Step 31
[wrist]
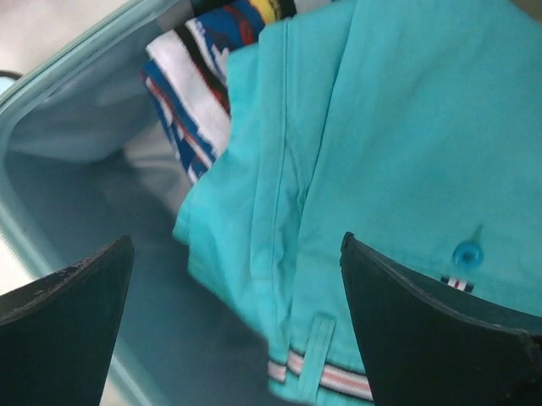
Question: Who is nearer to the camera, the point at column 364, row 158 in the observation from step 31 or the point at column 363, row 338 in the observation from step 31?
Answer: The point at column 363, row 338 in the observation from step 31

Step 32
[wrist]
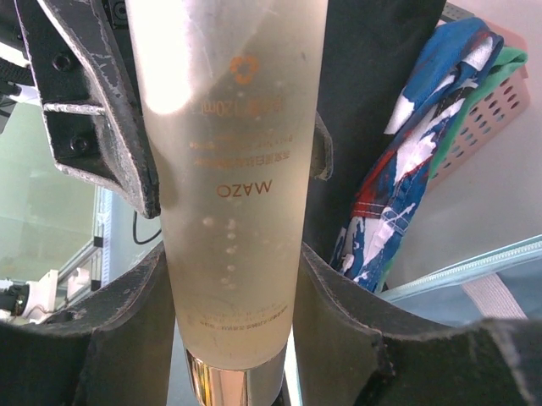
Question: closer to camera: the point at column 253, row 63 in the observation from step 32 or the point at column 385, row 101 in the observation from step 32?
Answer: The point at column 253, row 63 in the observation from step 32

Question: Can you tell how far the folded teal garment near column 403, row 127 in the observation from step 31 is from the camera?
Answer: About 0.204 m

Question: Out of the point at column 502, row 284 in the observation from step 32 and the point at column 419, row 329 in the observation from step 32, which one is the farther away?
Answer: The point at column 502, row 284 in the observation from step 32

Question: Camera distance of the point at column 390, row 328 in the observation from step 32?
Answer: About 0.064 m

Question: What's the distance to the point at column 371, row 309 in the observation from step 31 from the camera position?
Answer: About 0.116 m

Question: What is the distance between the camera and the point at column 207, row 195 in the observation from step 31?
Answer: About 0.217 m

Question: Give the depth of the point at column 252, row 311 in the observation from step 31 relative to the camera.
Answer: About 0.251 m

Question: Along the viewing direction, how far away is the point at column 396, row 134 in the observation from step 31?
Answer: About 0.205 m

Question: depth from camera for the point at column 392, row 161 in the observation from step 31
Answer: About 0.209 m

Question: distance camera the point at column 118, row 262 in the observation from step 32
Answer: About 0.842 m

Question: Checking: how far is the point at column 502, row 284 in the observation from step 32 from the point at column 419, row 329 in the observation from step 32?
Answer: About 0.229 m

